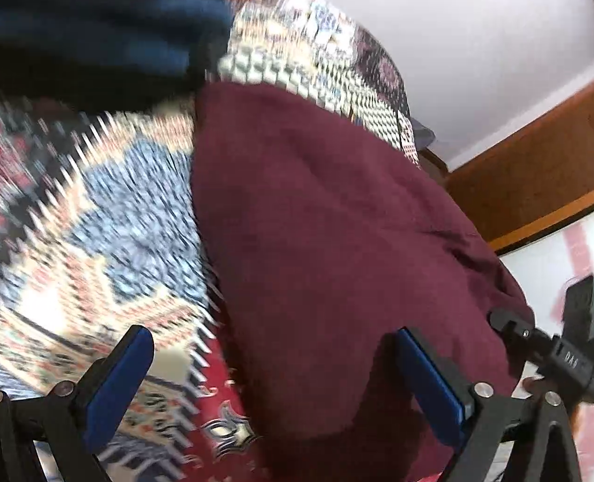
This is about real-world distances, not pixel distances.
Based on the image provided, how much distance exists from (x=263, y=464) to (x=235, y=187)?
0.158m

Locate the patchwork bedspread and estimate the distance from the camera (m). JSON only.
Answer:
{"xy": [85, 225], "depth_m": 0.144}

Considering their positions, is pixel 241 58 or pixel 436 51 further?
pixel 436 51

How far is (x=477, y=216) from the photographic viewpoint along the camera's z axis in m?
1.754

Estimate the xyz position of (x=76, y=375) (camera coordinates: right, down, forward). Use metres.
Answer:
(-0.110, 0.068, 0.101)

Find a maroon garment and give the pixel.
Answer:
(318,225)

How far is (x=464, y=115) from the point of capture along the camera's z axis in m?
1.623

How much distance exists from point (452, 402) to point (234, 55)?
0.367 metres

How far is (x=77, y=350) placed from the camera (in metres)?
0.108

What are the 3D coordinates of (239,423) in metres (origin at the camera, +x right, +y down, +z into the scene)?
(-0.028, 0.094, 0.124)

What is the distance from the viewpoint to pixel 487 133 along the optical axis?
1.752m

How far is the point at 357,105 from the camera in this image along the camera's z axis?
485mm

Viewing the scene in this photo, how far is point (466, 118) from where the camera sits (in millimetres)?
1650

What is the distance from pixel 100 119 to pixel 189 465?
0.790ft

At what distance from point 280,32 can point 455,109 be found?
1.705 m

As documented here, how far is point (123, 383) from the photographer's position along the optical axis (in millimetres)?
74

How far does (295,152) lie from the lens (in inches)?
7.18

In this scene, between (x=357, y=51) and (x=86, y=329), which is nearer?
(x=86, y=329)

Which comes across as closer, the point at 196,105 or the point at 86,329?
the point at 86,329
